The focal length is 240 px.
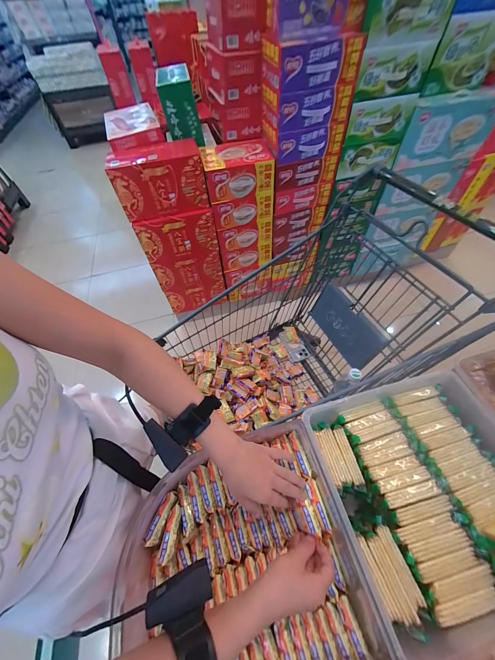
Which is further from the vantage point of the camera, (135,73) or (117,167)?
(135,73)

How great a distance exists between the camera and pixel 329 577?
1.041 ft

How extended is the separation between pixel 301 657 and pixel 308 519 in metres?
0.153

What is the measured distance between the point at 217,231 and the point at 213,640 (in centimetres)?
118.9

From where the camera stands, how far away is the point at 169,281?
128.8 centimetres

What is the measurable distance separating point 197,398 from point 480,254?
2110 mm

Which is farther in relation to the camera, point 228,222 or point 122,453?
point 228,222

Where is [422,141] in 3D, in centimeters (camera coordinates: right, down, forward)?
(73.3, -79.0, 101.7)

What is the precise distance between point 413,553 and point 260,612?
0.224m

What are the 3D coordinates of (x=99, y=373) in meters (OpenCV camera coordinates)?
(-0.366, 0.106, 0.599)

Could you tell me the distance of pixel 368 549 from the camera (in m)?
0.339

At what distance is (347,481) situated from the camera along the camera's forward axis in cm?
38.9

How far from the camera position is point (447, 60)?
88.8 centimetres

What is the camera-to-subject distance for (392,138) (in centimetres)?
99.1

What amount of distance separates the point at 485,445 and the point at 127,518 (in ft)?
1.894

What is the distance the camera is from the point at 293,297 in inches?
37.81

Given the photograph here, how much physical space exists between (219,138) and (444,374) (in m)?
1.272

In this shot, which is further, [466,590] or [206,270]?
[206,270]

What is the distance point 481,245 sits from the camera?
156.2 centimetres

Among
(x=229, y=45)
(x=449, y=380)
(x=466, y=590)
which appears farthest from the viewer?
(x=229, y=45)

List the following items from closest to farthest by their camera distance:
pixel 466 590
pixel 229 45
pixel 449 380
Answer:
pixel 466 590 < pixel 449 380 < pixel 229 45

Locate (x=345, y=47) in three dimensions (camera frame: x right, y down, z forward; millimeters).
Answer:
(300, -863, 741)

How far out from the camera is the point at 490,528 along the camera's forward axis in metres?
0.338
